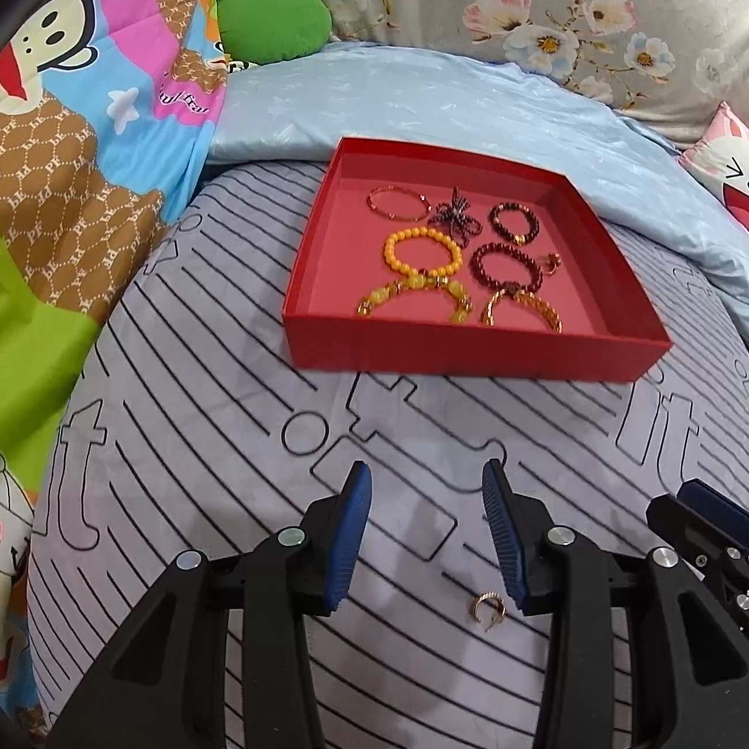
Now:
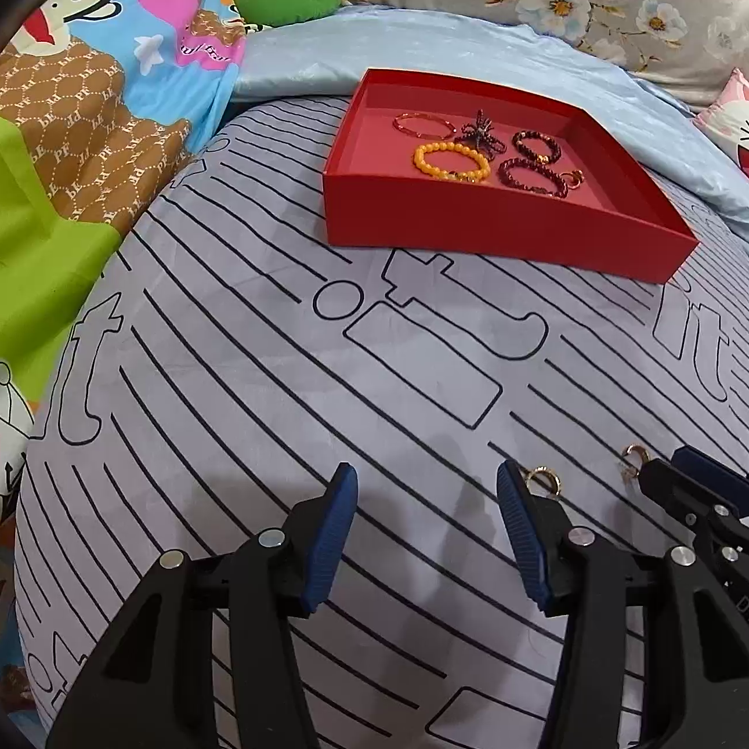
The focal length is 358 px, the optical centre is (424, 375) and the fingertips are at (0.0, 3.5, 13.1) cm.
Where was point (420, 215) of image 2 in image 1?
[383, 348]
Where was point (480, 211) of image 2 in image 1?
[445, 343]
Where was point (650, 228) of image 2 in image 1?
[623, 342]
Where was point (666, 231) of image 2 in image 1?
[640, 342]
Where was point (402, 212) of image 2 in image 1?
[365, 345]
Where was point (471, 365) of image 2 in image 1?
[428, 501]
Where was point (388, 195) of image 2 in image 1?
[348, 333]
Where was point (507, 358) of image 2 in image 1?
[463, 491]
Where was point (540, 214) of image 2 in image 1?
[508, 343]
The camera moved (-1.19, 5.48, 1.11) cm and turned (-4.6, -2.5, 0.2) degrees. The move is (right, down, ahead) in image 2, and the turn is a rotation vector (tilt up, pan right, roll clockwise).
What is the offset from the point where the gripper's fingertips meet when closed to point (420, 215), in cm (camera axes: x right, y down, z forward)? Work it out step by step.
Match in image 1: (383, 348)
Lens distortion: too large to triangulate
Estimated depth ≈ 17.4 cm
Right of the camera ≈ -0.2 cm
Down from the camera ≈ -8.4 cm
From the fingertips = (right, down, depth) - fingertips = (-0.2, -8.4, 17.4) - (0.0, 3.5, 13.1) = (-0.2, -11.9, 4.3) cm
Between the fingers? no
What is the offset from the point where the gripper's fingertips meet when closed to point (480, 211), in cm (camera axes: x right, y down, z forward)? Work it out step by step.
Match in image 1: (445, 343)
Lens distortion: too large to triangulate
Estimated depth ≈ 17.2 cm
Right of the camera ≈ 2.9 cm
Down from the camera ≈ -8.6 cm
From the fingertips = (right, down, depth) - fingertips = (2.9, -8.6, 17.2) - (0.0, 3.5, 13.1) = (2.9, -12.1, 4.1) cm
Between the fingers? no
